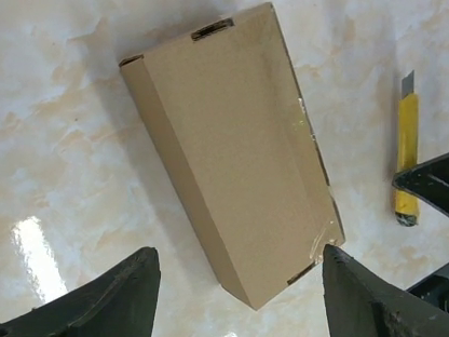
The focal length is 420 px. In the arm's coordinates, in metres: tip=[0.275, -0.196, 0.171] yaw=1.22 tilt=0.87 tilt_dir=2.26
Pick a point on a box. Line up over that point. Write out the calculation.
Box: at (215, 92)
Where the gripper would land: (121, 203)
Error right in the picture ≈ 0.044 m
Error up in the picture ≈ 0.069 m
Picture right, in the arm's axes = (cos(yaw), sin(yaw)) = (cos(1.22), sin(1.22)) = (0.344, 0.939)
Picture up, in the arm's axes = (-sin(yaw), cos(yaw)) = (-0.939, 0.344)
Move = error right * picture right + error up * picture up = 0.044 * (0.344, 0.939) + 0.069 * (-0.939, 0.344) = (-0.050, 0.065) m
Goal = tip + move = (0.275, -0.196) + (-0.050, 0.065) = (0.225, -0.131) m
Length of the move = sqrt((-0.050)^2 + 0.065^2) = 0.082 m
Lined up before the move (within 0.02 m)? 0.082 >= 0.02, so no
